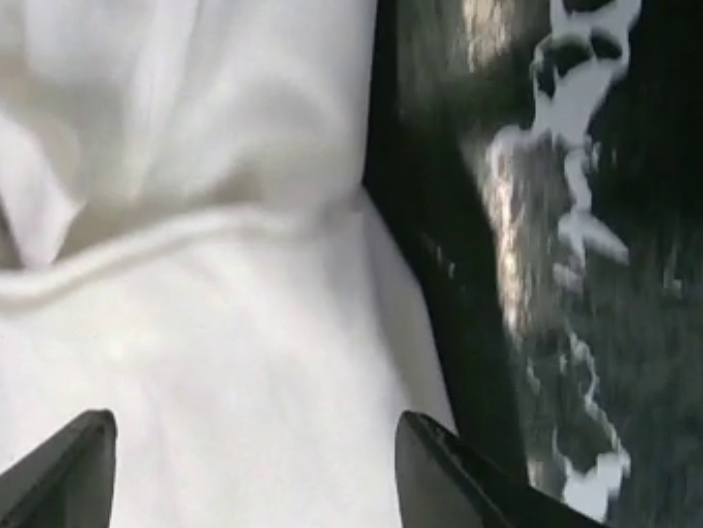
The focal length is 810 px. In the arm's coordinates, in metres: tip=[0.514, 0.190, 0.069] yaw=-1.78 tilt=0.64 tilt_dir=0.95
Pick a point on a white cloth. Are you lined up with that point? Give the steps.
White cloth: at (58, 44)
Spot straight below the gripper: (364, 315)
Error right in the picture: about -0.078 m
Error up in the picture: about 0.047 m
Picture right, in the arm's axes = (cos(yaw), sin(yaw)) = (cos(-1.78), sin(-1.78)) = (-0.208, -0.978)
Picture up, in the arm's axes = (-sin(yaw), cos(yaw)) = (0.978, -0.208)
Move = error right * picture right + error up * picture up = -0.078 * (-0.208, -0.978) + 0.047 * (0.978, -0.208) = (0.062, 0.067) m
Goal = tip + move = (0.514, 0.190) + (0.062, 0.067) = (0.576, 0.257) m
Length of the move = sqrt(0.062^2 + 0.067^2) = 0.091 m
Lined up (within 0.02 m)? 0.091 >= 0.02, so no
